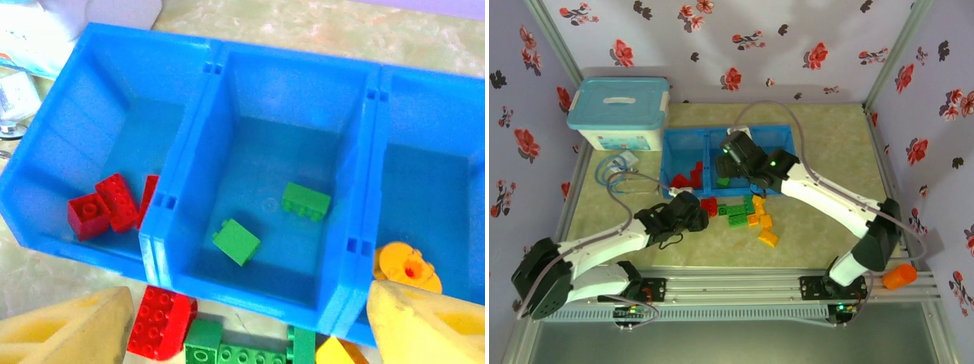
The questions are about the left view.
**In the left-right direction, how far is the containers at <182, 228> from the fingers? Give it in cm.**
left 5.6

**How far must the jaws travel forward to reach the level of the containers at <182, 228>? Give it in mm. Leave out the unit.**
149

